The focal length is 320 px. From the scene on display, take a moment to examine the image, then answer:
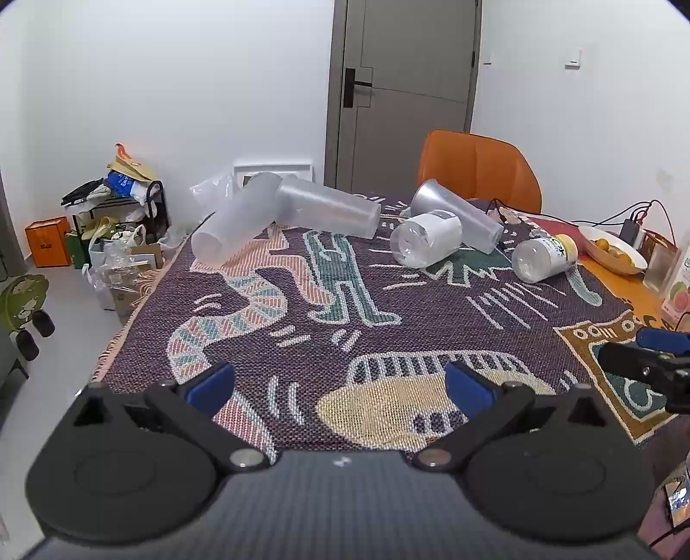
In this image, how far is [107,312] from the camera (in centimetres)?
131.0

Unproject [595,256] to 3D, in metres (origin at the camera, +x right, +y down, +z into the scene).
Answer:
(0.527, -0.065, 0.509)

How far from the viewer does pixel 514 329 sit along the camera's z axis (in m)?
0.32

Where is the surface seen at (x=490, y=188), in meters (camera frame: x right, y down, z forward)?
(0.479, -0.318, 0.915)

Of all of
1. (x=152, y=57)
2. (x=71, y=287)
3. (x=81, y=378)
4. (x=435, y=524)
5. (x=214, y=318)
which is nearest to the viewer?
(x=435, y=524)

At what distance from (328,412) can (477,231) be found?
363 mm

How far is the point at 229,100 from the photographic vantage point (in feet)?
4.65

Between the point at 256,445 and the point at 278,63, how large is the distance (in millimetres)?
1739

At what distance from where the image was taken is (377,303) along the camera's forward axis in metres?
0.34

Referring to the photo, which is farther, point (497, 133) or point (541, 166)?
point (497, 133)

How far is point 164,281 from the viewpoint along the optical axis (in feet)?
1.15

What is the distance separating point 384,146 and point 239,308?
160.8 centimetres

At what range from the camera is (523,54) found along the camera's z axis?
1.01 m

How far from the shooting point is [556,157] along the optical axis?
1.00 meters

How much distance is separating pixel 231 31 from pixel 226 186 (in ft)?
2.88

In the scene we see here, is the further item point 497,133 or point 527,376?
point 497,133

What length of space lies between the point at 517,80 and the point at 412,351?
1.55 meters

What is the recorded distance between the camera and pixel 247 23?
1.18 metres

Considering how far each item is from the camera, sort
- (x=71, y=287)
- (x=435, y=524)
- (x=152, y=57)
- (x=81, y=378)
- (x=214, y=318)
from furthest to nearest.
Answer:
1. (x=71, y=287)
2. (x=152, y=57)
3. (x=81, y=378)
4. (x=214, y=318)
5. (x=435, y=524)

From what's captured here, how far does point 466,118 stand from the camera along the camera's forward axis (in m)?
1.61

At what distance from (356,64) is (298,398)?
5.620 ft

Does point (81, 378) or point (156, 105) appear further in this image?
point (156, 105)

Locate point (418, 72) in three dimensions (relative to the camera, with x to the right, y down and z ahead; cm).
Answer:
(42.0, -118.4, 143.6)
